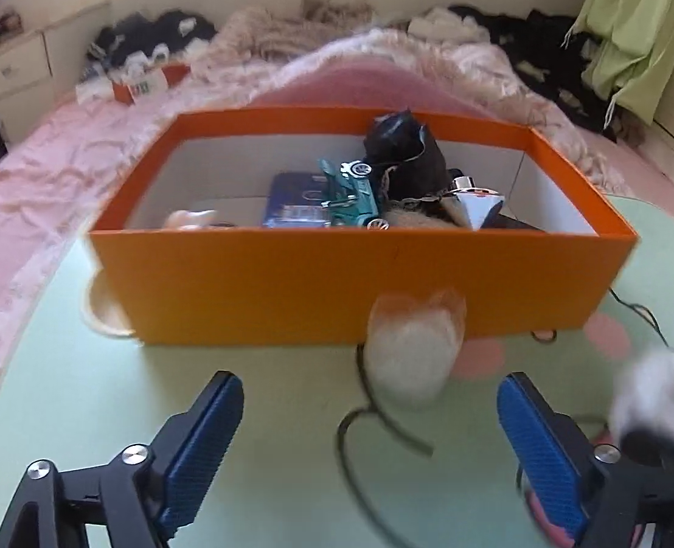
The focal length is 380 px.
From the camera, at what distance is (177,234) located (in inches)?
4.50

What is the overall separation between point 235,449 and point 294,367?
0.146 feet

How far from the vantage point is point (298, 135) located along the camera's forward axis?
0.710 ft

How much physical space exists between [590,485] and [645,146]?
1.25 meters

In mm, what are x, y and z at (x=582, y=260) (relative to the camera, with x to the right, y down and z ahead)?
(105, -6, 136)

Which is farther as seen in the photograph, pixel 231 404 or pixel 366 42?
pixel 366 42

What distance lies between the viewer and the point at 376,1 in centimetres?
107.6

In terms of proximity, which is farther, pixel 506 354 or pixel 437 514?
pixel 506 354

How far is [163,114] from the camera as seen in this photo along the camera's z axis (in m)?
0.76

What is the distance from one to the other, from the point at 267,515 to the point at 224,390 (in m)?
0.06

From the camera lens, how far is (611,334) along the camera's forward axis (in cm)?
17.7

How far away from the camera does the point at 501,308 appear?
0.506ft

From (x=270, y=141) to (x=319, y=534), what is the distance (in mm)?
207

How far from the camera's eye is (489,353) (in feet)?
0.55

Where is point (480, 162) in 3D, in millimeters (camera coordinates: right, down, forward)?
(97, -77, 234)

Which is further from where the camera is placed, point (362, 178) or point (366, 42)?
point (366, 42)

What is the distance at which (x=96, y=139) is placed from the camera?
27.02 inches
